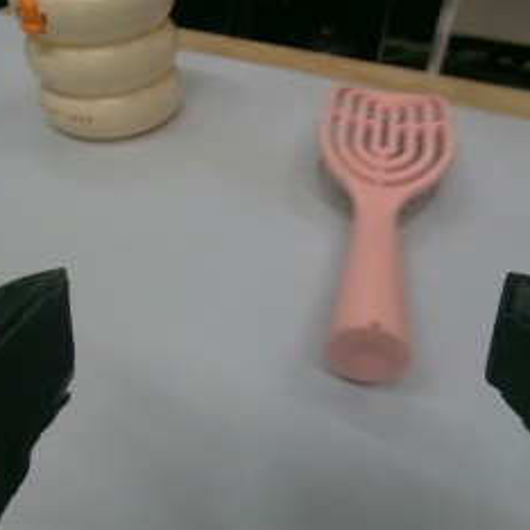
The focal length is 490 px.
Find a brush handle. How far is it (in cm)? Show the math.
Location: (370, 343)
Opposite edges: (340, 295), (404, 295)
Size in the image = 404 − 340 = 64 px
True size ≈ 2.4 cm
Distance = focal length × true size ÷ size in the image = 490 × 2.4 ÷ 64 = 18.4 cm
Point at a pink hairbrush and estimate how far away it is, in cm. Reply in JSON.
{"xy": [386, 130], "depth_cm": 28.5}
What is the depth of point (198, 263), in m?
0.251
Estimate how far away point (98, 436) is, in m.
0.186
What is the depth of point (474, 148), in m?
0.324
